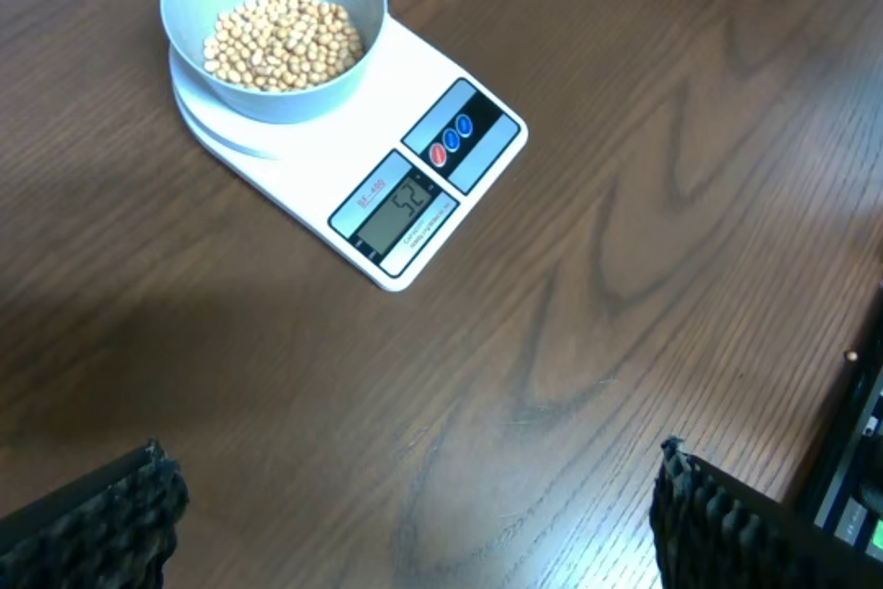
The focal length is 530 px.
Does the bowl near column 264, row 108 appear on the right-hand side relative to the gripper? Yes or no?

no

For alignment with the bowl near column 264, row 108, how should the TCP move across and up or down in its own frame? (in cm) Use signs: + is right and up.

(-8.6, 3.6)

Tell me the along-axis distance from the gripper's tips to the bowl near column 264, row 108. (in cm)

23.1

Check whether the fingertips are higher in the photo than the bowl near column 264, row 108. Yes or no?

no

